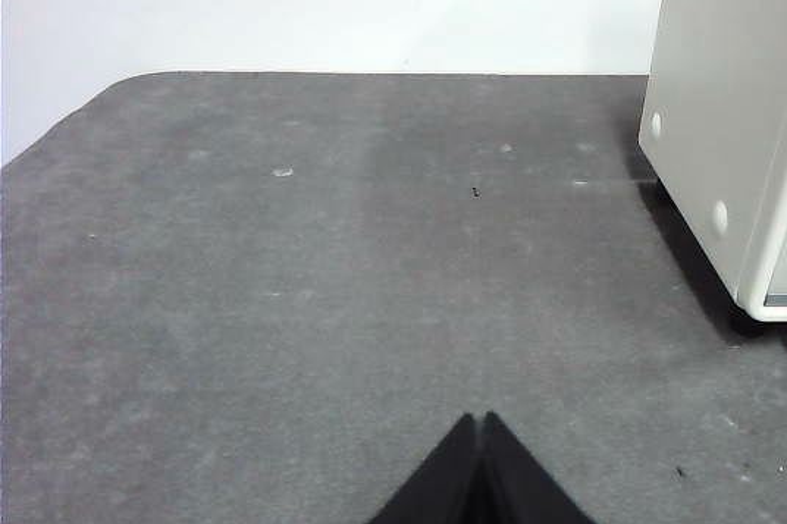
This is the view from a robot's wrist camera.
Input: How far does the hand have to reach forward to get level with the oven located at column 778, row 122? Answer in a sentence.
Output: Looking down the gripper's axis, the fingertips are behind the oven located at column 778, row 122 by 0.172 m.
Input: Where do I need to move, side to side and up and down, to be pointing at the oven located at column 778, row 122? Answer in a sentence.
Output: To center the oven located at column 778, row 122 on the tool axis, the gripper moves 0.120 m to the right and 0.032 m up.
